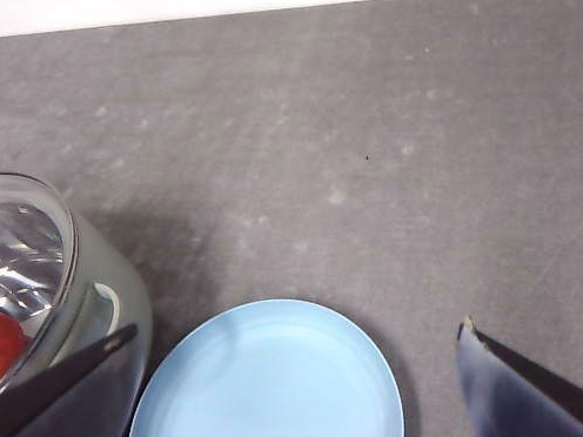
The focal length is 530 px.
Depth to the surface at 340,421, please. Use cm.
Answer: Around 37.8cm.
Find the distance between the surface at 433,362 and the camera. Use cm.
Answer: Around 38.9cm.
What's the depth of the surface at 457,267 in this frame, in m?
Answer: Around 0.431m.
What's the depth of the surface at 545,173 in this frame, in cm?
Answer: Around 46.5cm.
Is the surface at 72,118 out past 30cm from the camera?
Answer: Yep.
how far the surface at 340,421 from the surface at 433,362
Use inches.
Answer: Around 3.2in.
